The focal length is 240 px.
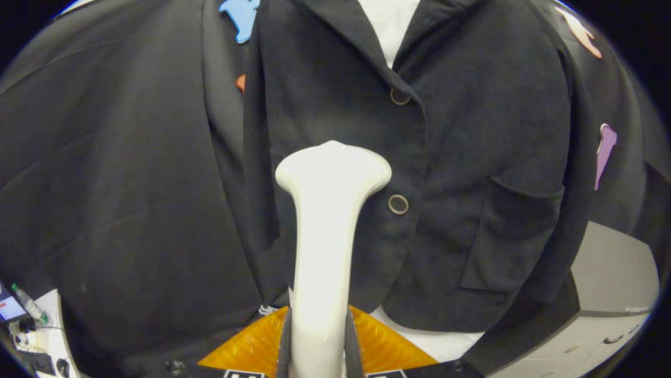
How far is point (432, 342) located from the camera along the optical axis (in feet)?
0.84

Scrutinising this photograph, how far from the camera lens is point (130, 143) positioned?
54.4cm

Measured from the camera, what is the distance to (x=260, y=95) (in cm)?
24.6

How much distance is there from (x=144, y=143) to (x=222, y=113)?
1.115 ft

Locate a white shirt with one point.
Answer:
[392,3]

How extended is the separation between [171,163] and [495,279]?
0.93 metres

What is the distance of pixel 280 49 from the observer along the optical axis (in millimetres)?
210

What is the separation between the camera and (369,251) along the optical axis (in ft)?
0.79

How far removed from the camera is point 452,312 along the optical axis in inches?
8.94

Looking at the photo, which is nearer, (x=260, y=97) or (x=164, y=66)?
(x=260, y=97)

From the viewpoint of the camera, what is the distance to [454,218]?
0.21 metres

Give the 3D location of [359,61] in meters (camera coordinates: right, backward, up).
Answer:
(0.023, -0.188, 0.133)

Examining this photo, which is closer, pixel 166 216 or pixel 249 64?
pixel 249 64

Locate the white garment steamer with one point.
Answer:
[322,261]

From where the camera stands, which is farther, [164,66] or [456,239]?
[164,66]

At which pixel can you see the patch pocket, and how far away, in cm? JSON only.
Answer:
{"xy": [511, 240], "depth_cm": 18.8}

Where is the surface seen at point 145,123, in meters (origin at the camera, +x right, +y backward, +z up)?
(-0.616, -0.583, 0.273)

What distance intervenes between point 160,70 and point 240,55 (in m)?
0.33

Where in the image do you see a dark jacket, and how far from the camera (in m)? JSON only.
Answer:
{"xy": [435, 164], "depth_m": 0.206}

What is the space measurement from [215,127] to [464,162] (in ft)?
3.07

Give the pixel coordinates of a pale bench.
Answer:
(615, 278)

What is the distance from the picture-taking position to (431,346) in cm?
25.7
